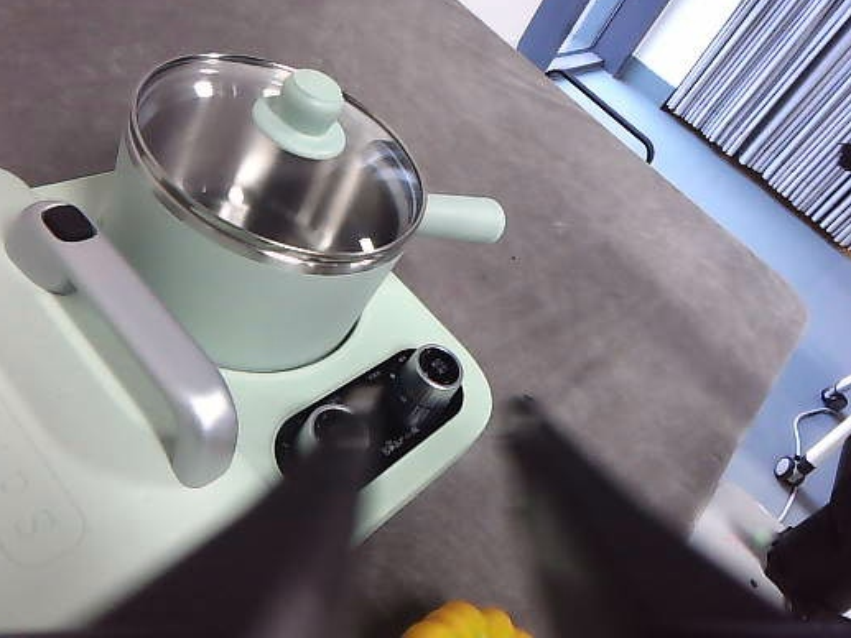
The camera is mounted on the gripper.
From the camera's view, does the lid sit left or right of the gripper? left
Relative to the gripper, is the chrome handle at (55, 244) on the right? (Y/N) N
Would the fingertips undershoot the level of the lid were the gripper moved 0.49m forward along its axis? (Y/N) N
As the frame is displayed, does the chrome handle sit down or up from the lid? down
